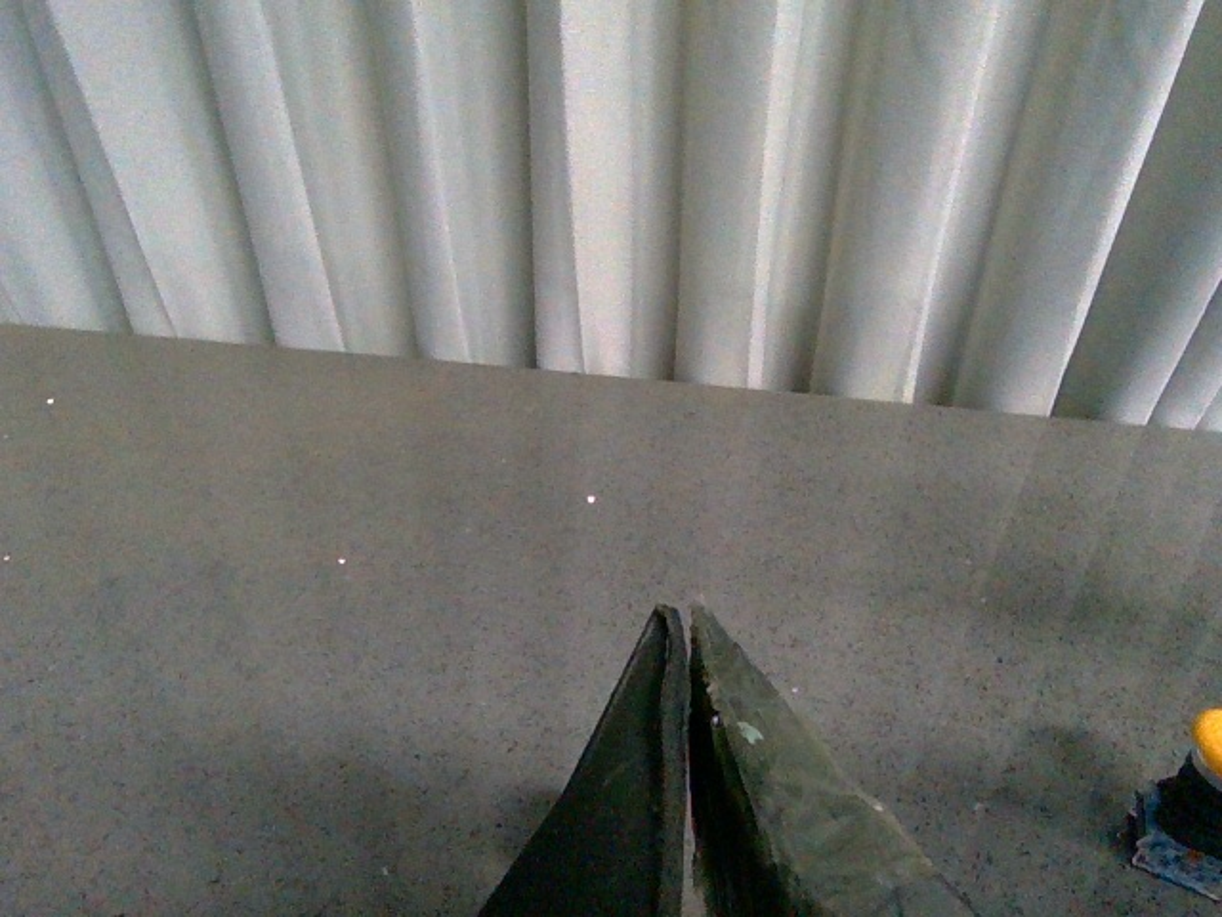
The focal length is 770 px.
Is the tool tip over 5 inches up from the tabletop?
yes

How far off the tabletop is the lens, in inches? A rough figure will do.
12

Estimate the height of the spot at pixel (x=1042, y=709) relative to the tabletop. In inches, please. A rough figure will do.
0

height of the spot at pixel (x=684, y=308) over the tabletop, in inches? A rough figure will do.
3

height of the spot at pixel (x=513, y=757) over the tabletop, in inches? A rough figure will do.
0

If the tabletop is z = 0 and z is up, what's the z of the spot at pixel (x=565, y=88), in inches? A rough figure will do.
10

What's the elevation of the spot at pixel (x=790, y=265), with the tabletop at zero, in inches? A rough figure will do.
5

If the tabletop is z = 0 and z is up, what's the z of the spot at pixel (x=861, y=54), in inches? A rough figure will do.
11

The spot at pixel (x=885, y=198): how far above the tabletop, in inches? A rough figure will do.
7

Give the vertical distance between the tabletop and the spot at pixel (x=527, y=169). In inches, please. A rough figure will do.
7

